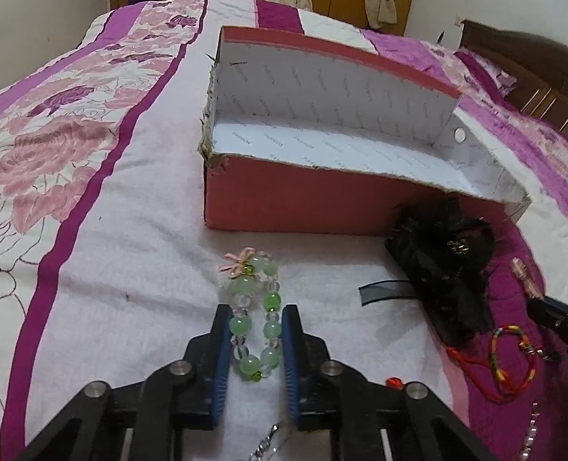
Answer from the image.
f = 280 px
Estimate how far point (146, 184) lies from point (291, 390) in the physical scene.
Options: 3 in | 4 in | 6 in
6 in
Estimate how far point (105, 168) lies from point (214, 46) in the physical scene.
Options: 20 in | 10 in | 2 in | 5 in
20 in
Estimate how far point (167, 296) lies from point (399, 409) in the physical scene.
Options: 15 in | 2 in | 4 in | 8 in
4 in
From where this photo was taken, how far away is point (291, 390)?
Options: 2 in | 1 in | 3 in | 5 in
3 in
camera to point (76, 331) distance pls
Options: 5 in | 4 in | 8 in | 2 in
4 in
Point (167, 296) — depth?
Options: 9 in | 17 in | 33 in | 5 in
5 in
